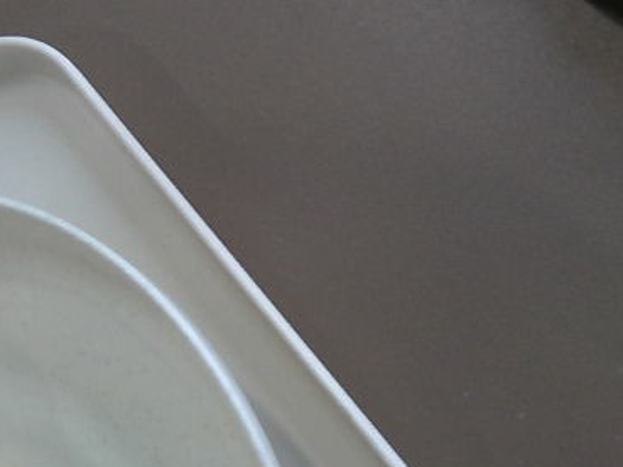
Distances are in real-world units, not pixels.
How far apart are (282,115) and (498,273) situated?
0.232 feet

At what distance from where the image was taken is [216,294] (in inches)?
8.34

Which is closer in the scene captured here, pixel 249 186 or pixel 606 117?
pixel 606 117

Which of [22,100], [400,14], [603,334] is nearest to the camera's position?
[603,334]

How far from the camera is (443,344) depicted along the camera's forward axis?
19.6cm

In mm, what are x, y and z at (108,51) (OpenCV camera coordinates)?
(-61, -55, 231)

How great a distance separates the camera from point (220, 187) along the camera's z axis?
216 mm

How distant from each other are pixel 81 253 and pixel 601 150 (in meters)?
0.13

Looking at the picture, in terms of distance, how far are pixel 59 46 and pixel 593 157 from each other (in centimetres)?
15.6

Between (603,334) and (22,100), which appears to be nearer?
(603,334)

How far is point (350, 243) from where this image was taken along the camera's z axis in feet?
0.67

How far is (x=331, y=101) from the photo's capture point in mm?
211

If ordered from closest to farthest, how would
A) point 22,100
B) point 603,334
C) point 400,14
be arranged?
point 603,334, point 400,14, point 22,100

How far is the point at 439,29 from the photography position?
20.4cm

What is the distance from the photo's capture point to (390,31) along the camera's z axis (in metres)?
0.21

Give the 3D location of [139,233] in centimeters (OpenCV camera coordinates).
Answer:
(-4.9, 0.0, 22.0)

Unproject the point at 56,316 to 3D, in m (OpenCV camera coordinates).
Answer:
(-0.067, 0.022, 0.201)

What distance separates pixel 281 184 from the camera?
212mm

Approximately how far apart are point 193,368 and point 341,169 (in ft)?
0.21

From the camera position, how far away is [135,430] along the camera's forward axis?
194 millimetres

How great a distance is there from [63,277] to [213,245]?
0.134ft

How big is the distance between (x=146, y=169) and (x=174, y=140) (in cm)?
1.2
